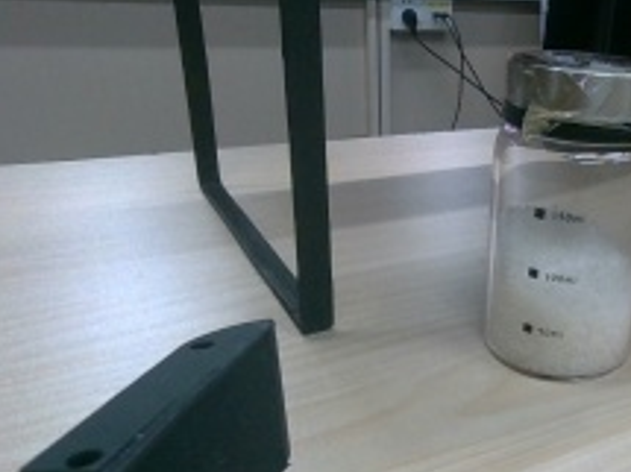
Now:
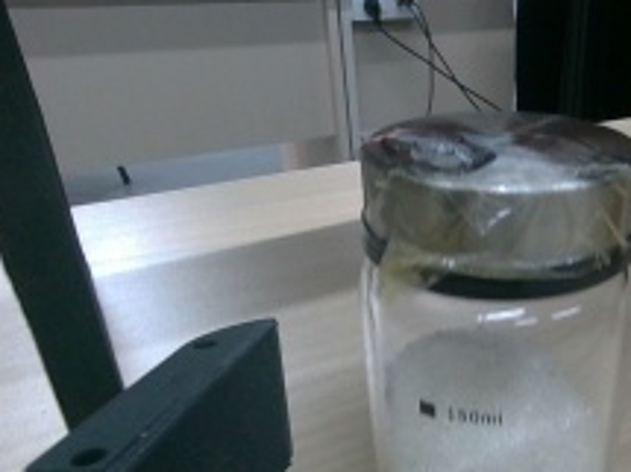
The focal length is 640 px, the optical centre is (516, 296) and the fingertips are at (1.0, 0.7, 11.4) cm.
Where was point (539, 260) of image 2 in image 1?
[615, 117]
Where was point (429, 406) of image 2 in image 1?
[541, 210]
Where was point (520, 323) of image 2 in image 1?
[597, 162]
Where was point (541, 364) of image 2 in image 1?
[608, 189]
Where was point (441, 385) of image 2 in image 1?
[550, 197]
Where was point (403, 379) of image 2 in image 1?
[524, 197]
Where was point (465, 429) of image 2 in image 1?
[560, 228]
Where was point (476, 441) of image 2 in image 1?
[565, 238]
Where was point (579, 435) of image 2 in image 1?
[627, 244]
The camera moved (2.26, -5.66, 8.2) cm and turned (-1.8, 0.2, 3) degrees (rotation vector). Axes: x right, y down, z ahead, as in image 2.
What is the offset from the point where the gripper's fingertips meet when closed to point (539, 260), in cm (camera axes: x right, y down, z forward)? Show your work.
In image 1: (615, 117)
Lens distortion: small
Without the rotation = (615, 117) rotated by (1.8, -0.2, -3) degrees = (604, 90)
Shift in y = 90 - 260 = -170 px
Pixels from centre = 90 - 296 = -206 px
Depth = (focal length · move down - pixels from centre · move ahead) / shift = (640 · (-5.66) - (-206) · 8.2) / (-170) = (-3622.4 - (-1689.2)) / (-170) = -1933.2 / (-170) = 11.4 cm
Right of the camera = (x - centre x) · depth / focal length = (539 - 516) · 11.4 / 640 = 0.4 cm
Down from the camera = (y - centre y) · depth / focal length = (260 - 296) · 11.4 / 640 = -0.6 cm
From the fingertips = (right, down, depth) - fingertips = (0.4, -0.6, 11.4) - (1.0, 0.7, 11.4) = (-0.6, -1.3, 0.0) cm
Between the fingers? maybe
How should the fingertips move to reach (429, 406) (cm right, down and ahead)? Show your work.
In image 1: (541, 210)
Lens distortion: small
Without the rotation = (541, 210) rotated by (1.8, -0.2, -3) degrees = (534, 188)
Shift in y = 188 - 406 = -218 px
Pixels from centre = 188 - 296 = -108 px
Depth = (focal length · move down - pixels from centre · move ahead) / shift = (640 · (-5.66) - (-108) · 8.2) / (-218) = (-3622.4 - (-885.6)) / (-218) = -2736.8 / (-218) = 12.6 cm
Right of the camera = (x - centre x) · depth / focal length = (429 - 516) · 12.6 / 640 = -1.7 cm
Down from the camera = (y - centre y) · depth / focal length = (406 - 296) · 12.6 / 640 = 2.2 cm
From the fingertips = (right, down, depth) - fingertips = (-1.7, 2.2, 12.6) - (1.0, 0.7, 11.4) = (-2.7, 1.5, 1.2) cm
Between the fingers? maybe
